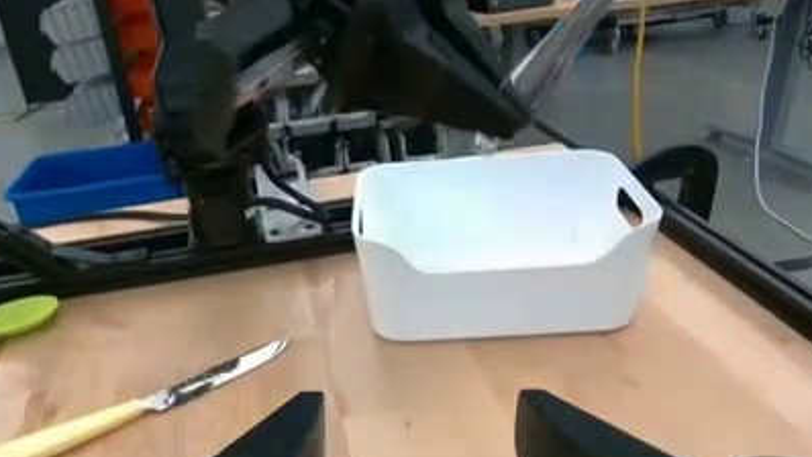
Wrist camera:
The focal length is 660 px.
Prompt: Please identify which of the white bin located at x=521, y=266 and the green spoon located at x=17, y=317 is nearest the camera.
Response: white bin

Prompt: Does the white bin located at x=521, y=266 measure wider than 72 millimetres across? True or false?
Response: true

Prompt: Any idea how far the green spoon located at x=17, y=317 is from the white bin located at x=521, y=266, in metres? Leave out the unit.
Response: 0.378

